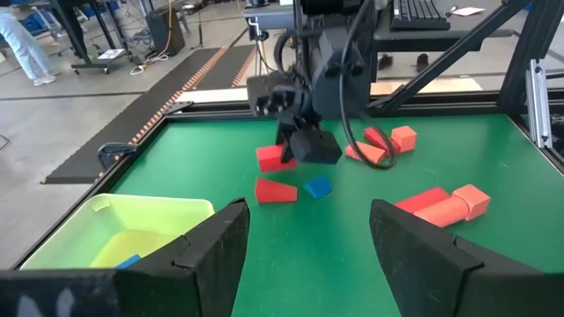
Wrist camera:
Give me the direct distance from the surface at x=58, y=157 to the surface at x=412, y=249. Use a full sentence.
Answer:
The vector from the surface at x=58, y=157 to the surface at x=412, y=249 has a length of 9.3 ft.
Of the two, the surface at x=44, y=114 and the surface at x=40, y=66, which is closest to the camera? Use a full sentence.
Answer:
Of the surface at x=40, y=66 and the surface at x=44, y=114, the one nearer the lens is the surface at x=44, y=114.
For this image, determine the depth of the surface at x=238, y=223. Use a full sentence.
Answer:
The z-distance from the camera to the surface at x=238, y=223 is 0.3 ft.
Let me check the distance from the surface at x=238, y=223 to the surface at x=447, y=267. Use a full sentence.
Answer:
The segment joining the surface at x=238, y=223 and the surface at x=447, y=267 has a length of 0.2 ft.
farther from camera: the surface at x=155, y=14 or the surface at x=412, y=249? Use a full sentence.
Answer:
Out of the surface at x=155, y=14 and the surface at x=412, y=249, the one further from the camera is the surface at x=155, y=14.
Tell me the distance from the viewpoint to the surface at x=447, y=267. Use a full sentence.
Answer:
The surface at x=447, y=267 sits 0.2 ft from the camera.
